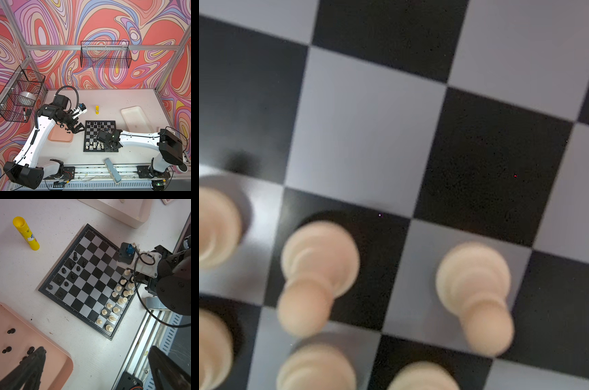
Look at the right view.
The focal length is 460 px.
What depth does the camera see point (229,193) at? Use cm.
about 9.7 cm
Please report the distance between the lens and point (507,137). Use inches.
about 3.6 in
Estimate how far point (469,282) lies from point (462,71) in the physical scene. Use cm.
about 4.0 cm
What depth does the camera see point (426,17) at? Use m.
about 0.086 m
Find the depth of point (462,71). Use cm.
about 8.9 cm
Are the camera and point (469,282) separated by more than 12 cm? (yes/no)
no
